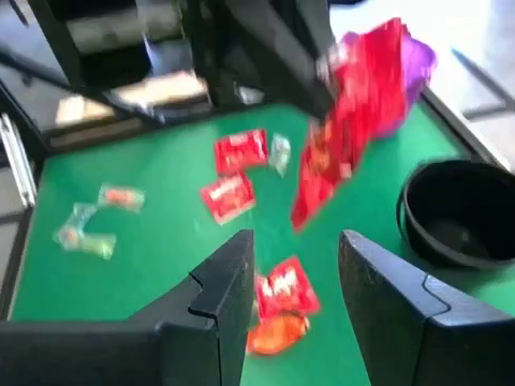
Sighting down the gripper, is the packet at (351, 119) within 0.8 in of that line? (yes/no) No.
How far away along the pointing direction is the packet at (351, 119) from the gripper fingertips in inches? Just the number. 1.1
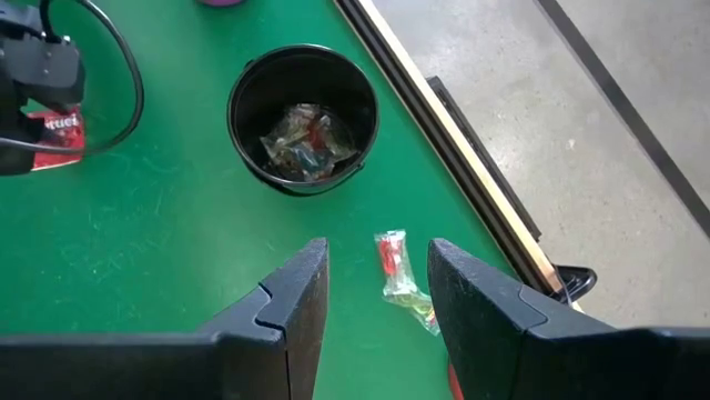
Sighting down the gripper, is the black bowl at (302, 117) within 2 in of that line? (yes/no) No.
How far away along the pointing direction is the black bowl at (302, 117) from the gripper fingertips in inches? Just the number. 13.9
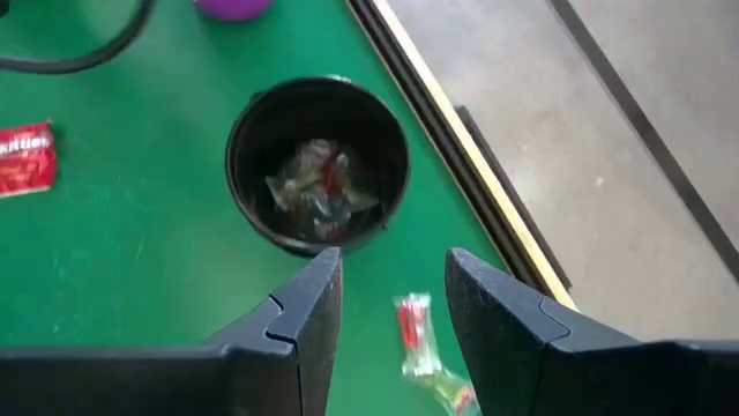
Sighting down the gripper, is the black bowl at (318, 162) within 1 in of that line? (yes/no) No.
How far away along the pointing direction is the black bowl at (318, 162) from the gripper fingertips in inches? Just the number. 11.4
